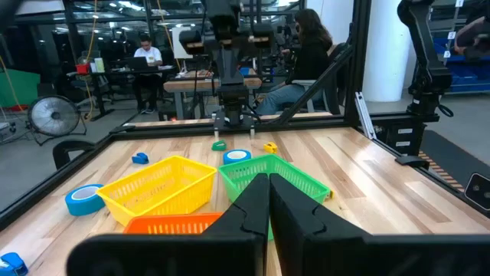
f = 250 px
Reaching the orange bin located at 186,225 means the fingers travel 8 centimeters to the left, 14 centimeters down and 15 centimeters forward.
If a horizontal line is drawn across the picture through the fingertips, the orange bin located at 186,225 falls below it.
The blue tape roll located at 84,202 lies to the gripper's left.
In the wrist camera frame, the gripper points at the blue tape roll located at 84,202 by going down.
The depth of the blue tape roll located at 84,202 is 40 centimeters.
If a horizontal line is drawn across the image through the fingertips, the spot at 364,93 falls above it.
